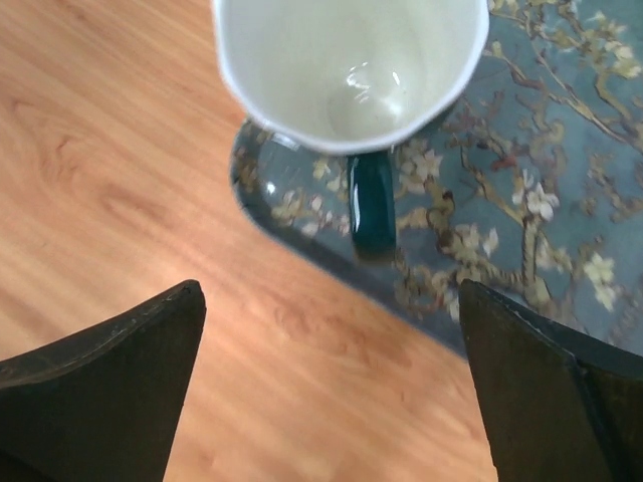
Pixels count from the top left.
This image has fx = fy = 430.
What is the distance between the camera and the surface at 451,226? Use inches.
9.2 in or so.
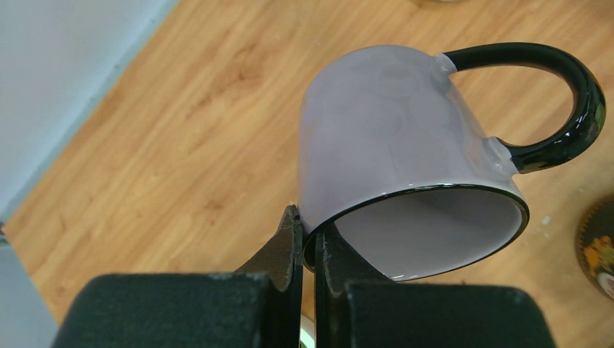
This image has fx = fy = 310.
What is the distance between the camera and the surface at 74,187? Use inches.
17.3 in or so.
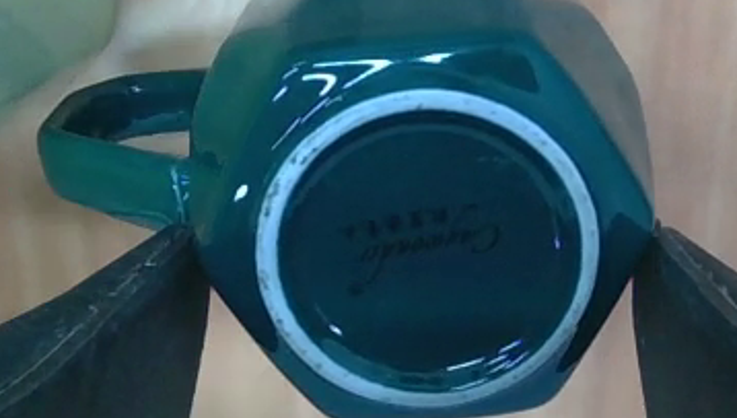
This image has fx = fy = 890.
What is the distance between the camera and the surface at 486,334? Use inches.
4.8 in or so.
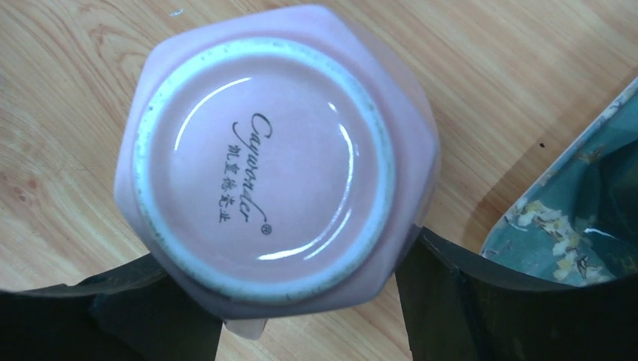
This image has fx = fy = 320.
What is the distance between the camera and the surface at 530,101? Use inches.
6.0 in or so.
